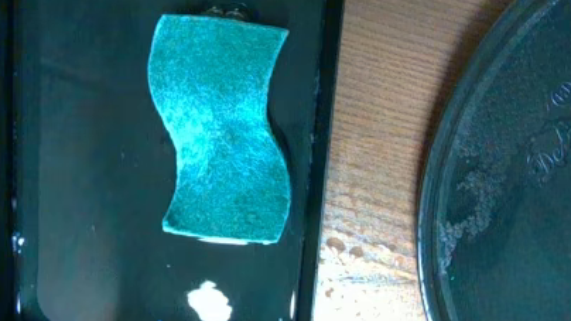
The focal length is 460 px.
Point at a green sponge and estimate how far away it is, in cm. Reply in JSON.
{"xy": [211, 61], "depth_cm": 23.0}
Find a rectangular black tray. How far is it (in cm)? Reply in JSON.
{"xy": [79, 279], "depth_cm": 27.9}
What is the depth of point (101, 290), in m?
0.28
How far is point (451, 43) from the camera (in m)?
0.26
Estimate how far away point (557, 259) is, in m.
0.28
